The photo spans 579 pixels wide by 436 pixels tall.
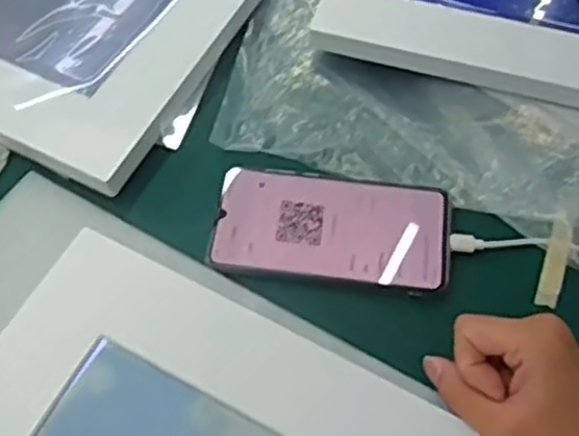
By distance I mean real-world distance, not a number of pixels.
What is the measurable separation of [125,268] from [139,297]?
0.02m

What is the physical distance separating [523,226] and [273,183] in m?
0.16

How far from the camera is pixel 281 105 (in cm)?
52.9

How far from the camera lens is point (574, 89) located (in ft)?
1.63

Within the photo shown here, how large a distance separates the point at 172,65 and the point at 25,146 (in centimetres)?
10.9

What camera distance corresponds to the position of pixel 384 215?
48.5 cm

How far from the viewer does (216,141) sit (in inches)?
20.04

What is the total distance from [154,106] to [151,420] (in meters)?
0.20

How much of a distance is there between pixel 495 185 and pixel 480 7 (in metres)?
0.13

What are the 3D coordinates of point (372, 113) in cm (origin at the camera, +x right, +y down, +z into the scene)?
(5.8, -7.4, 52.4)

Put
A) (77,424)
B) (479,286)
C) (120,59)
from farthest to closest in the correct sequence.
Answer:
1. (120,59)
2. (479,286)
3. (77,424)

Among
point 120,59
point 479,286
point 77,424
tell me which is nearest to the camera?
point 77,424

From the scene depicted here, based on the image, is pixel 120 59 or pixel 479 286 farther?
pixel 120 59

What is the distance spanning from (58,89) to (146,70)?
0.06 m

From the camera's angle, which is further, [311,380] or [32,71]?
[32,71]

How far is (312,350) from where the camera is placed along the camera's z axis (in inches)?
16.91

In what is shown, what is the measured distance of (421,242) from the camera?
0.47 meters

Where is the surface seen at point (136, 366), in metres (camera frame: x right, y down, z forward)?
(-0.081, 0.077, 0.430)

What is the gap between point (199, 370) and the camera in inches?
16.79

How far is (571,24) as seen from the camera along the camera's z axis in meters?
0.51

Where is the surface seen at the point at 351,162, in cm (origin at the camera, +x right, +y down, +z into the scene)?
(4.2, -3.8, 50.9)

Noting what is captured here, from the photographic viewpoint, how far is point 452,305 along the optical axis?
0.46 meters

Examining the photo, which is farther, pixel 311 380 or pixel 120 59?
pixel 120 59
